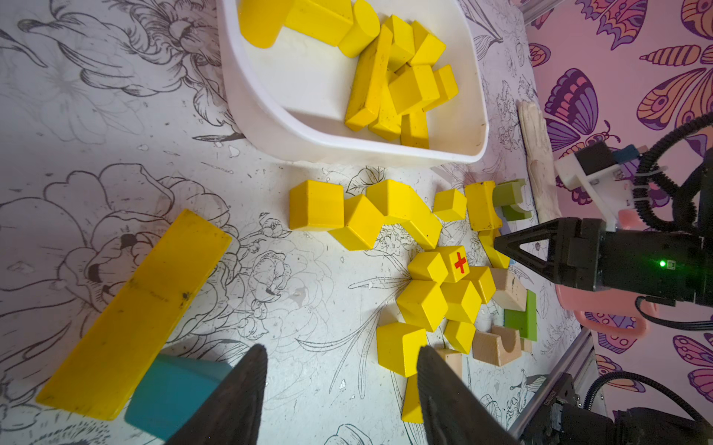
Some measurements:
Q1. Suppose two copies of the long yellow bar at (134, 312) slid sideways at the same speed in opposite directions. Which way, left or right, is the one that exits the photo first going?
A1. left

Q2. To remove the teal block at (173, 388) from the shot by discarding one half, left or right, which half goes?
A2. left

